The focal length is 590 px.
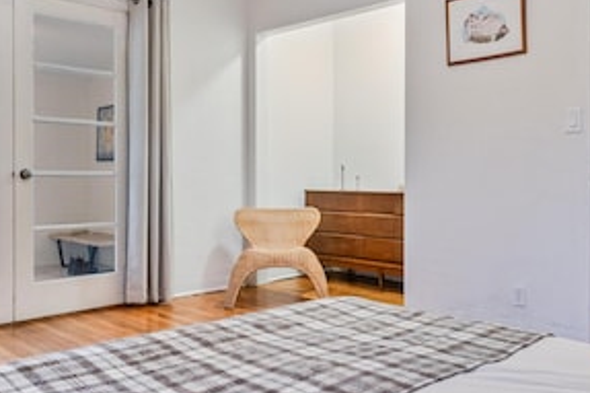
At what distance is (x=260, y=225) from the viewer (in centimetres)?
429

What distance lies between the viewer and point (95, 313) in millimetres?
4008

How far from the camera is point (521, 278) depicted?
315 cm

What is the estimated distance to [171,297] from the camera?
14.3ft

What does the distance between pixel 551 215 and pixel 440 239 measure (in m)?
0.72

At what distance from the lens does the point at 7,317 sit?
3716 mm

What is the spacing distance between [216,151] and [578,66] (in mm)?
2748

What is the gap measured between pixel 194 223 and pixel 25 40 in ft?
5.62

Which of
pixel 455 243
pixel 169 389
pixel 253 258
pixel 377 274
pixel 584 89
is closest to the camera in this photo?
pixel 169 389

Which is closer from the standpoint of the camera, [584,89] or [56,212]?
[584,89]

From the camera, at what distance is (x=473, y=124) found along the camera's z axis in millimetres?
3349

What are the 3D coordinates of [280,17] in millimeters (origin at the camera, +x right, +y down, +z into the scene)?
(-102, -1401, 4553)

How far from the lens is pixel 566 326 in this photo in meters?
2.95

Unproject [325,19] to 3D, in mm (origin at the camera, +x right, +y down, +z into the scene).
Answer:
(235, -1300, 4257)

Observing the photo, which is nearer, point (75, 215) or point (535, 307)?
point (535, 307)

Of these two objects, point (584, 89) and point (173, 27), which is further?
point (173, 27)

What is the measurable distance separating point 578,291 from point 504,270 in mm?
420

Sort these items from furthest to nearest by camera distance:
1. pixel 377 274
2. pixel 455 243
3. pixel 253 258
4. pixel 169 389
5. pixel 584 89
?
pixel 377 274 → pixel 253 258 → pixel 455 243 → pixel 584 89 → pixel 169 389

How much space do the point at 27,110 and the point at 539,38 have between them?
3.08 m

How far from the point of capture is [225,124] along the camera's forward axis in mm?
4735

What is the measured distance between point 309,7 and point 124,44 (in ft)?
4.48

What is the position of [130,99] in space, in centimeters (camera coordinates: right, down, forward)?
(-116, -69, 421)

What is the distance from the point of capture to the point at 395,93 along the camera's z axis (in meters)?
5.68
